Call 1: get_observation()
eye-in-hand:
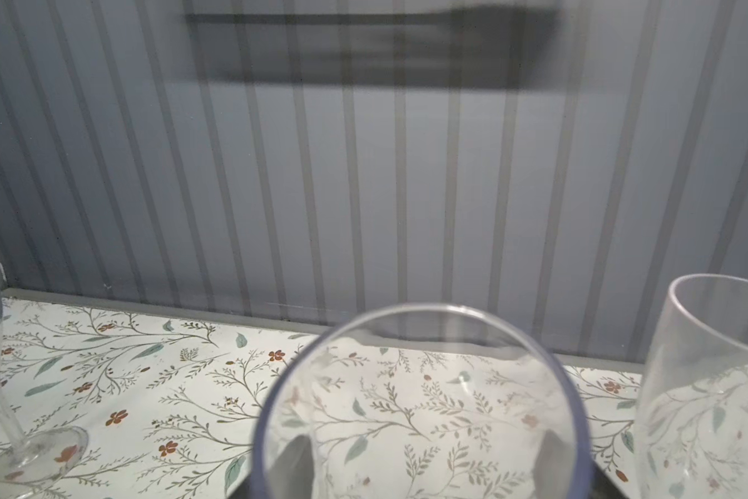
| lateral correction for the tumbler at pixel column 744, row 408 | 10.7 cm to the right |
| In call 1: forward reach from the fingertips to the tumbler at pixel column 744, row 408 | 2.5 cm |
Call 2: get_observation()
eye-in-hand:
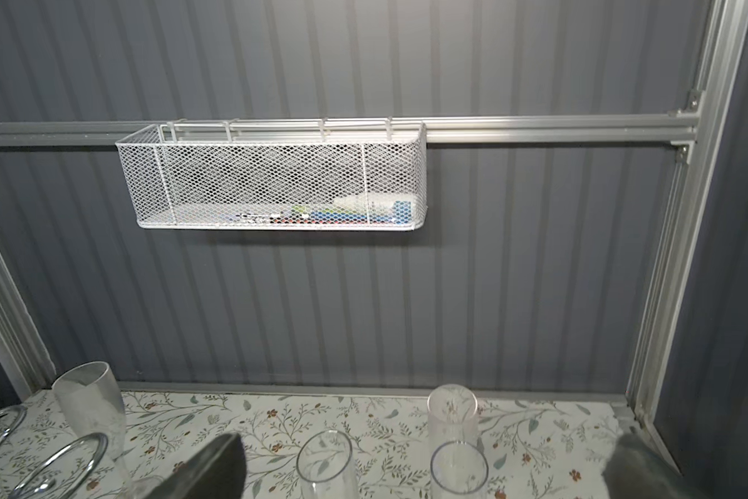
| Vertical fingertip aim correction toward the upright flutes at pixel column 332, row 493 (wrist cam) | Down |
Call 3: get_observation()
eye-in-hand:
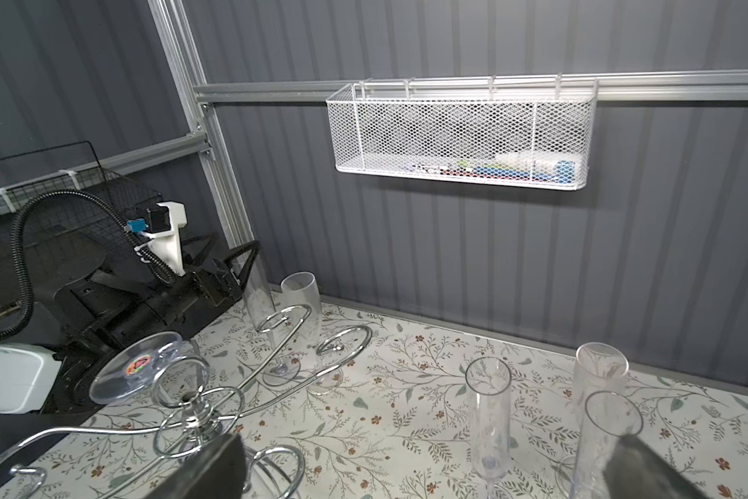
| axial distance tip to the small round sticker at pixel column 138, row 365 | 18.2 cm |
